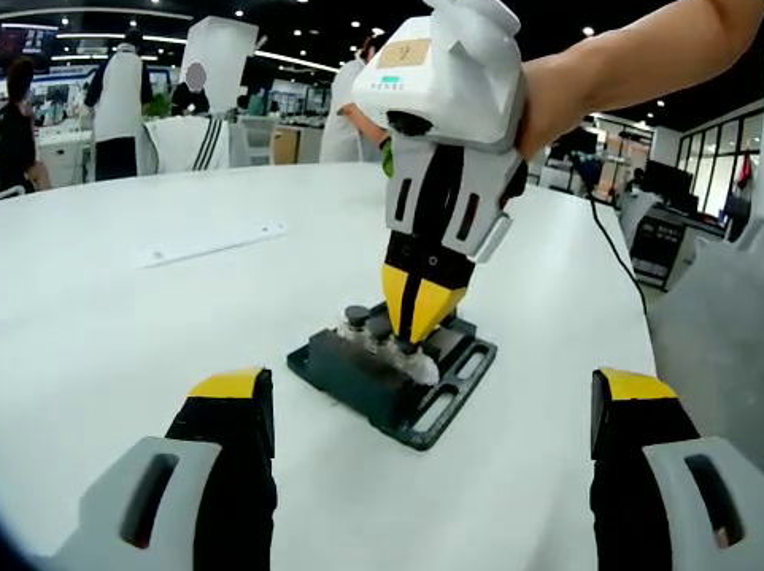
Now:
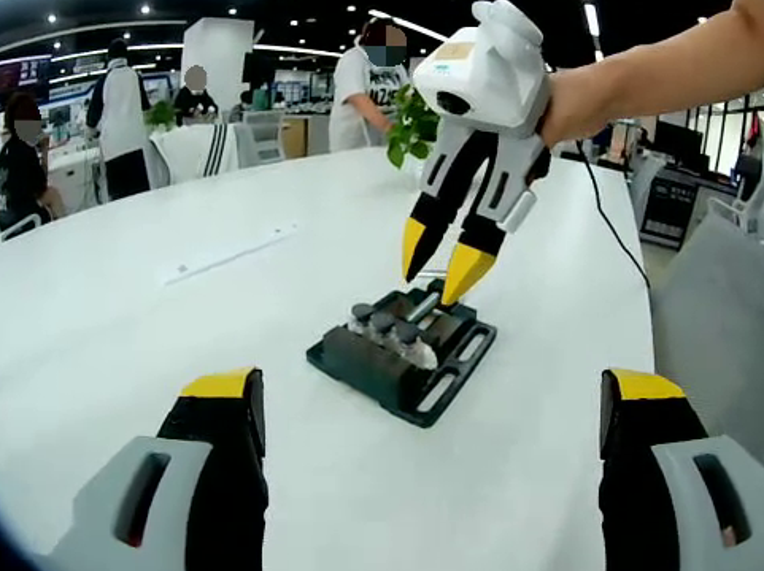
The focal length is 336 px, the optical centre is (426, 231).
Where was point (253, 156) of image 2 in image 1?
[244, 159]
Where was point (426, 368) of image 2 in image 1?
[425, 383]
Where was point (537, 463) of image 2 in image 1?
[548, 492]
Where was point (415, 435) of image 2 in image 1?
[408, 456]
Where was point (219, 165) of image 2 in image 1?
[210, 161]
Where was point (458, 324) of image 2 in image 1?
[457, 339]
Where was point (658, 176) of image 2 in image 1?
[646, 215]
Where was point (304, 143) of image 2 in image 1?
[294, 154]
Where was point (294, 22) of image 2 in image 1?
[297, 32]
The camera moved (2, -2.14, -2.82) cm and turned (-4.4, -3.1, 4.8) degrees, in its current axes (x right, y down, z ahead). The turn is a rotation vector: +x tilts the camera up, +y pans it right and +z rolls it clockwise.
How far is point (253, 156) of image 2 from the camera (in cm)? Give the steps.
Match in image 1: (244, 159)
Lens distortion: too large to triangulate
Estimated depth: about 116.7 cm
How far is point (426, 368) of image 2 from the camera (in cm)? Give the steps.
Match in image 1: (425, 383)
Lens distortion: too large to triangulate
Estimated depth: about 26.0 cm
